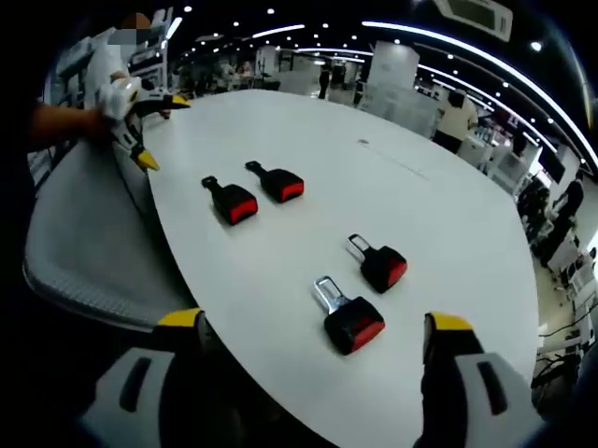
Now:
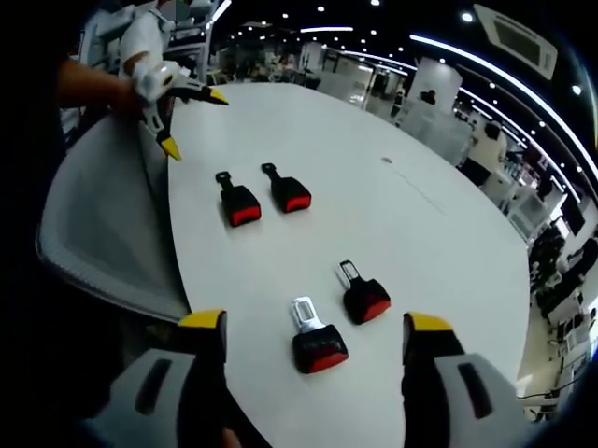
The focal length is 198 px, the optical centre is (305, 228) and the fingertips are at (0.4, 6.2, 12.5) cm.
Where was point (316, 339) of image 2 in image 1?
[350, 313]
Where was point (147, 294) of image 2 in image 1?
[152, 304]
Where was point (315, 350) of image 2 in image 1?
[353, 325]
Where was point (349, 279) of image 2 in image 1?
[362, 251]
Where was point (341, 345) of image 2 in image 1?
[377, 315]
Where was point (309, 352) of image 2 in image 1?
[347, 328]
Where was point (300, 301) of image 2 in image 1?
[321, 281]
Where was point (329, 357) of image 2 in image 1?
[367, 329]
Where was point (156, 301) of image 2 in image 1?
[164, 309]
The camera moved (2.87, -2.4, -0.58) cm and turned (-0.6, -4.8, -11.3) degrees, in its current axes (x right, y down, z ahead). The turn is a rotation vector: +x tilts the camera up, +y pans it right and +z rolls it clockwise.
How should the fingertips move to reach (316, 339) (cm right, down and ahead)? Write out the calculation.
In image 1: (350, 313)
Lens distortion: noticeable, but triangulation still works here
With the camera's turn undone = (350, 313) rotated by (0.6, 4.8, 11.3) degrees = (350, 321)
Parallax in x = 350 - 316 = 34 px
Pixels from centre = 350 - 305 = 45 px
Depth = (focal length × move right - pixels from centre × move ahead) / parallax = (198 × 2.87 - 45 × (-0.58)) / 34 = (568.26 - (-26.1)) / 34 = 594.36 / 34 = 17.5 cm
Right of the camera ≈ 1.1 cm
Down from the camera ≈ 11.0 cm
From the fingertips = (right, down, depth) - fingertips = (1.1, 11.0, 17.5) - (0.4, 6.2, 12.5) = (0.7, 4.8, 5.0) cm
Would the fingertips close on that exact spot? no
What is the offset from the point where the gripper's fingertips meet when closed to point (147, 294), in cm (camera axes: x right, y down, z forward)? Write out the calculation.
In image 1: (152, 304)
Lens distortion: too large to triangulate
Depth ≈ 15.3 cm
Right of the camera ≈ -16.9 cm
Down from the camera ≈ 7.1 cm
From the fingertips = (right, down, depth) - fingertips = (-16.9, 7.1, 15.3) - (0.4, 6.2, 12.5) = (-17.3, 0.9, 2.8) cm
Would the fingertips close on that exact spot? no
